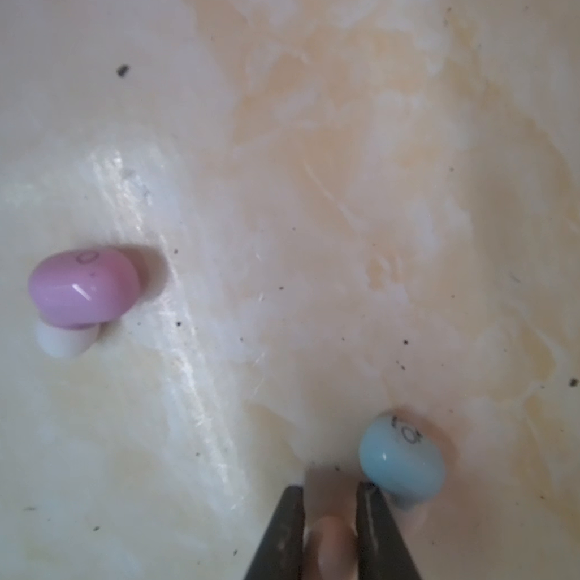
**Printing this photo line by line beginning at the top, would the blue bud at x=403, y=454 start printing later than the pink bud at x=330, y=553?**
No.

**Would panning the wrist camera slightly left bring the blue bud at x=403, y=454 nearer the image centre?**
No.

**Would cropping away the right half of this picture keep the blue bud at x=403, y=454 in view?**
No.

